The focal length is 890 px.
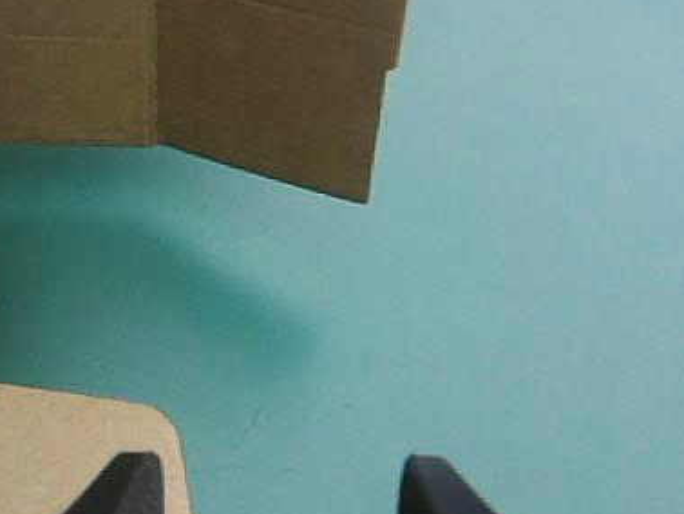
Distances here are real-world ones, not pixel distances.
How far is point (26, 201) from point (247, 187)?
0.103 metres

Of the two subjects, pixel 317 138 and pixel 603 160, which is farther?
pixel 603 160

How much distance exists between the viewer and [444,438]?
0.368 m

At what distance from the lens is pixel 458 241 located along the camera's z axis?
433mm

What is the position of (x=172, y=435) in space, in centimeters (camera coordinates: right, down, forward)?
(-6.6, 7.0, 34.4)

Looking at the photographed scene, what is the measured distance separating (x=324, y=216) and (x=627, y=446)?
0.166 metres

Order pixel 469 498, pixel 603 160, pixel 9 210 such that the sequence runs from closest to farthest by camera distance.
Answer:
pixel 469 498
pixel 9 210
pixel 603 160

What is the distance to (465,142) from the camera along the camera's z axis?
475mm

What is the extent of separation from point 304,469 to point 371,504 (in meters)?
0.029

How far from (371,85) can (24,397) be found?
179 mm

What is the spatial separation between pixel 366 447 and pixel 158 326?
10.1cm

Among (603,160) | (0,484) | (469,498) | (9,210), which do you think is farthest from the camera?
(603,160)

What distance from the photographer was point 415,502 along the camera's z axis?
0.107m

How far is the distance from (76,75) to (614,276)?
0.263 m

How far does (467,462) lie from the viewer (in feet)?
1.192

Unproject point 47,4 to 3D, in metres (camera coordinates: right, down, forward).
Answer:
(-0.115, -0.099, 0.347)

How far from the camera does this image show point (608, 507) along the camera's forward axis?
0.363m

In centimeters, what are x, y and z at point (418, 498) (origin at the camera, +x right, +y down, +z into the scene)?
(0.9, 2.9, 10.6)

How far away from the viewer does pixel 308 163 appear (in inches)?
14.28

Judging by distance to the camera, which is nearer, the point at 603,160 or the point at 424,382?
the point at 424,382

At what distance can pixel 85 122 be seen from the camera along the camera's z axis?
0.394 metres

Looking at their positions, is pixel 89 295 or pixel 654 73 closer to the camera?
pixel 89 295

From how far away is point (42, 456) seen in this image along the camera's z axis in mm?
329
